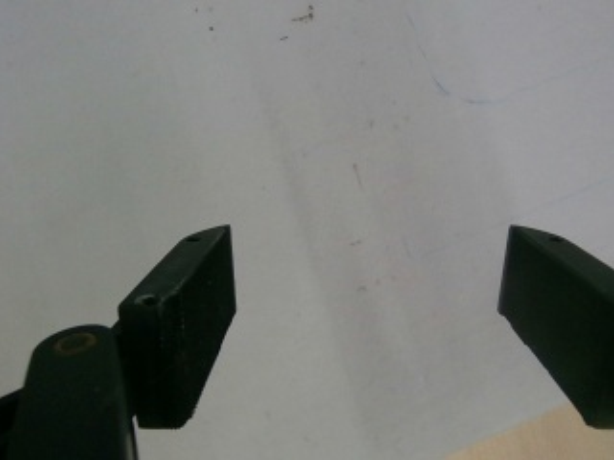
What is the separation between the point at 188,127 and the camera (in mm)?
239

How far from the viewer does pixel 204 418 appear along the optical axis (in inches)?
9.51

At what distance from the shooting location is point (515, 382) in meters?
0.25

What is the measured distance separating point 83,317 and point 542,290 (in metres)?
0.23

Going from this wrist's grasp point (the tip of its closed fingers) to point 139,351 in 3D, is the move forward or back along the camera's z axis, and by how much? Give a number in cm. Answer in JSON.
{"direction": "back", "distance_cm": 4.2}

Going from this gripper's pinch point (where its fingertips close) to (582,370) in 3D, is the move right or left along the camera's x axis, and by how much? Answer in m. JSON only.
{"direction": "right", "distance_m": 0.036}

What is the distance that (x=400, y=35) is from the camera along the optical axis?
0.800 feet

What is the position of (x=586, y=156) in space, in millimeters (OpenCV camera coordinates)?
(174, -46, 249)

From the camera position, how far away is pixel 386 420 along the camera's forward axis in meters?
0.25

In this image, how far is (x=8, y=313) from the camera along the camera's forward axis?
236 mm

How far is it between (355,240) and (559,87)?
0.520ft

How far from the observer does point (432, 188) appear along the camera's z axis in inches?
9.65

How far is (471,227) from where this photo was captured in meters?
0.25

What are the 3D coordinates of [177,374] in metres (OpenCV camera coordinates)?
(-0.022, 0.025, 0.073)

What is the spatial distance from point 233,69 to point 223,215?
0.08 m

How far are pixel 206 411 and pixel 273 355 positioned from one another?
49 mm

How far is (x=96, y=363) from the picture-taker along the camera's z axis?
6.3 centimetres

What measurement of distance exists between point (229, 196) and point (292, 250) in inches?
1.86

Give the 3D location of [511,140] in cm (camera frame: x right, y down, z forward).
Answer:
(12.5, -5.4, 24.7)

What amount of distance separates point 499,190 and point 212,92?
17.9 centimetres

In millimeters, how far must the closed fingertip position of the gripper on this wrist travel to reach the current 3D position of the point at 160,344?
59

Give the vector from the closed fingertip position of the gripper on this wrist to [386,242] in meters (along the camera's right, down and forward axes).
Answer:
(0.032, 0.001, 0.133)
